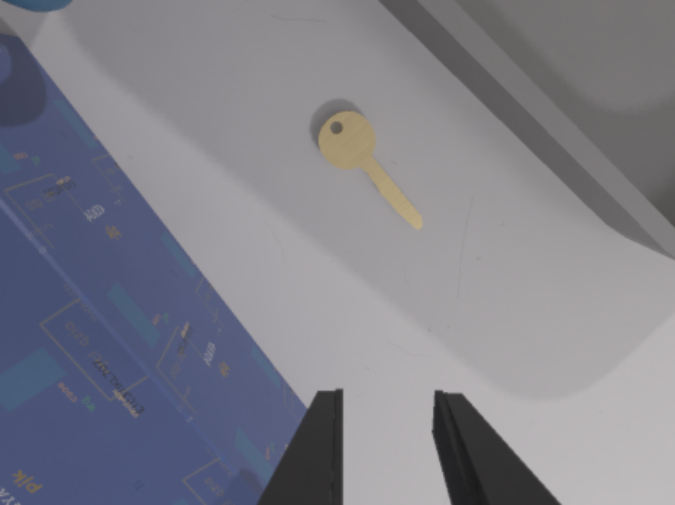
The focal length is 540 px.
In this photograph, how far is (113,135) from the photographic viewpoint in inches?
6.92

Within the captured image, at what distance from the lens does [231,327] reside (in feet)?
0.606

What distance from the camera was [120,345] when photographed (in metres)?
0.121

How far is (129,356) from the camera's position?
0.122 m

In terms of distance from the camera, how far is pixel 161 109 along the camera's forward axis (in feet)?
0.572

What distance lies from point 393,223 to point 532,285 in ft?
0.190

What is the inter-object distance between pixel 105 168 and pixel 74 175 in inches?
0.84

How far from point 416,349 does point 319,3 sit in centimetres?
12.4

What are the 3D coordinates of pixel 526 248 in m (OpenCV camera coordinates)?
(0.068, -0.001, 0.196)

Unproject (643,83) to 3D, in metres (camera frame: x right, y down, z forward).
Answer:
(0.100, -0.055, 0.179)

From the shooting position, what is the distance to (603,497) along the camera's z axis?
23.1cm

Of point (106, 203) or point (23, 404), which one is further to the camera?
point (106, 203)

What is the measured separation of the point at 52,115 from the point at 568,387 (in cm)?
20.4

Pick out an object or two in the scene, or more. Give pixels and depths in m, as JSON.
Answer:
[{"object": "box", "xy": [47, 352], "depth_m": 0.120}, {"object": "key", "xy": [358, 154], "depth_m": 0.180}]

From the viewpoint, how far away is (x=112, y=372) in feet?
0.402

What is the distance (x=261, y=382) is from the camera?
18.1 cm
